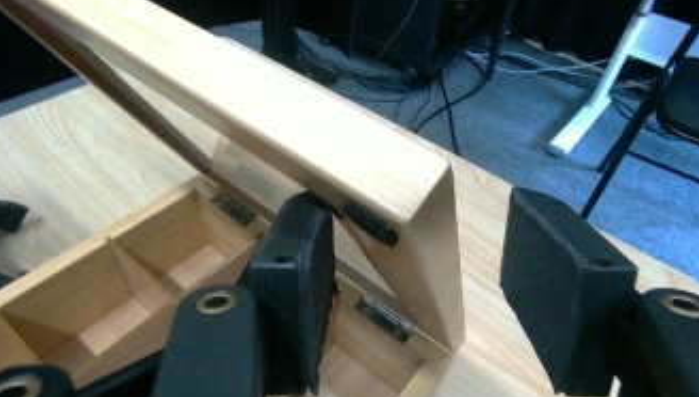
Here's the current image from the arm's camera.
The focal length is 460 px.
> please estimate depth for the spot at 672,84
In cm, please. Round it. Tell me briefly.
103 centimeters from the camera.
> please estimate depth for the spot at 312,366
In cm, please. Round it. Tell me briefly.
8 centimeters from the camera.
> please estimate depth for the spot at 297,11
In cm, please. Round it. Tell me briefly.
165 centimeters from the camera.
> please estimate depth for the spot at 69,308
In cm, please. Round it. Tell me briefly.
31 centimeters from the camera.
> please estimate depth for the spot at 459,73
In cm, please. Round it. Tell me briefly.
185 centimeters from the camera.
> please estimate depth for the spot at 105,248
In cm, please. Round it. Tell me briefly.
31 centimeters from the camera.
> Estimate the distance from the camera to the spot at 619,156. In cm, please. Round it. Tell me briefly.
Somewhere near 111 centimeters.
